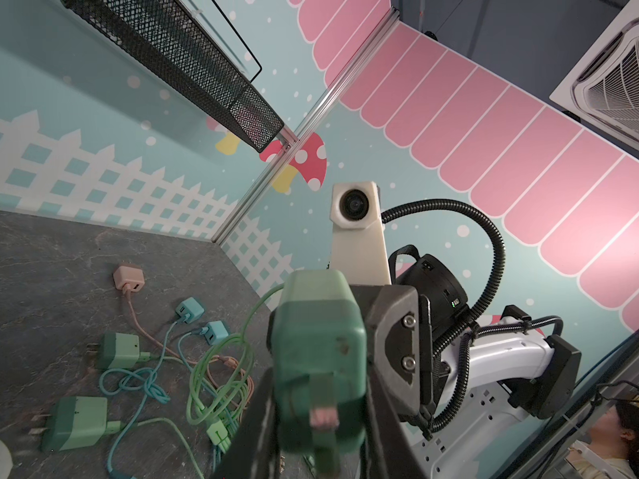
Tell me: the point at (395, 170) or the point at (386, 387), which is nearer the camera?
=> The point at (386, 387).
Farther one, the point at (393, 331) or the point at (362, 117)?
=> The point at (362, 117).
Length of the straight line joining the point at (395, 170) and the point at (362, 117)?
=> Approx. 20.5cm.
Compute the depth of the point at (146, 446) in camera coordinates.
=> Approx. 34.3cm.
